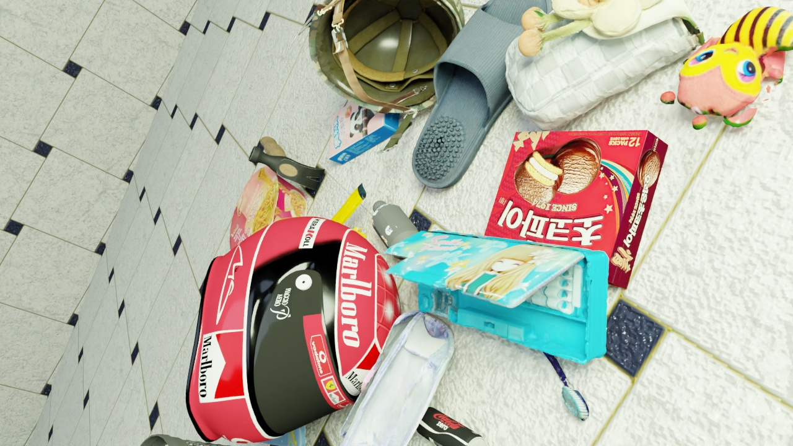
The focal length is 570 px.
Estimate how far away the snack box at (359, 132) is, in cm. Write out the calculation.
Edge pixels: (331, 127), (397, 127)
Actual span ≈ 10.6 cm
Span in the image = 397 − 331 = 66 px
Depth = focal length × actual span ÷ span in the image = 570 × 10.6 ÷ 66 = 91.5 cm
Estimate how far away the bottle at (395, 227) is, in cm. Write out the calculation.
Edge pixels: (377, 201), (403, 239)
Actual span ≈ 6.2 cm
Span in the image = √((403 − 377)² + (239 − 201)²) = 46 px
Depth = focal length × actual span ÷ span in the image = 570 × 6.2 ÷ 46 = 76.8 cm
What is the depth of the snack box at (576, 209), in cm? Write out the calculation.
Edge pixels: (653, 135), (608, 283)
Actual span ≈ 15.0 cm
Span in the image = √((653 − 608)² + (283 − 135)²) = 155 px
Depth = focal length × actual span ÷ span in the image = 570 × 15.0 ÷ 155 = 55.2 cm
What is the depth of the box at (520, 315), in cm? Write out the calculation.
Edge pixels: (387, 272), (606, 301)
Actual span ≈ 20.5 cm
Span in the image = √((606 − 387)² + (301 − 272)²) = 221 px
Depth = focal length × actual span ÷ span in the image = 570 × 20.5 ÷ 221 = 52.9 cm
